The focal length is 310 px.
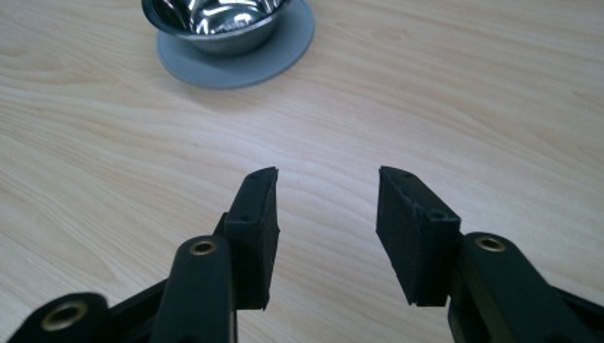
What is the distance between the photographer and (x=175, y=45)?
309 mm

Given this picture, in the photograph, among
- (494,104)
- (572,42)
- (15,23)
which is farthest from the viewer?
(15,23)

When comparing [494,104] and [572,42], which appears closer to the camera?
[494,104]

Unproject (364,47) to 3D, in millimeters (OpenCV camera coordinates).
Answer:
(61, -120, 301)

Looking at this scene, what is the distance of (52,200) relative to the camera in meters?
0.244

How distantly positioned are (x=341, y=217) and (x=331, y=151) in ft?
0.183

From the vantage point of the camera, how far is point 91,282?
8.41 inches

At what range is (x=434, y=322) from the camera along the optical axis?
192 mm

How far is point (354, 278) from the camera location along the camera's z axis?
8.13 inches

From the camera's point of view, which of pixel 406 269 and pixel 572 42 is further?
pixel 572 42

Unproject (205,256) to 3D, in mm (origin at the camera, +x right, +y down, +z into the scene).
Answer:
(-20, 18, 66)

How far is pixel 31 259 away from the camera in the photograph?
0.223m

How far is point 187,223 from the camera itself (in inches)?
9.04

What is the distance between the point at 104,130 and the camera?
0.272m

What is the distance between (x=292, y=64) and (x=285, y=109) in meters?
0.052

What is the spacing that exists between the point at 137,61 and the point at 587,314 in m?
0.357

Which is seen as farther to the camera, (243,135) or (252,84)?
(252,84)

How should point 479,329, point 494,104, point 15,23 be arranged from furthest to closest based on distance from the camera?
point 15,23
point 494,104
point 479,329

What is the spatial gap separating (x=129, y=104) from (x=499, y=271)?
307 mm

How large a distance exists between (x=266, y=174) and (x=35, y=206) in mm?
245

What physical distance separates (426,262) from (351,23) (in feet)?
0.976

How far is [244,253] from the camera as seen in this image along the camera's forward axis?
74 millimetres

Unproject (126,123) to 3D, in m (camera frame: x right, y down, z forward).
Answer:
(-0.154, -0.042, 0.274)
